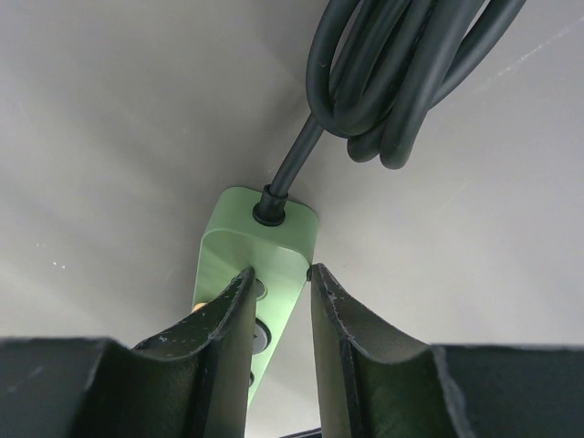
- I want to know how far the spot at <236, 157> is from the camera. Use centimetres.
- 14 centimetres.
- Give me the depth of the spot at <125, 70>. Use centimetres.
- 13 centimetres.
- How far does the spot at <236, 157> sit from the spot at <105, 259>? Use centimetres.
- 11 centimetres.
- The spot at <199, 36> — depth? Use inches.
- 5 inches.
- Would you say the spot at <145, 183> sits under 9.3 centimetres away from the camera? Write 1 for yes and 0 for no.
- 0
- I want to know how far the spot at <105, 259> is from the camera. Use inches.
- 8 inches.
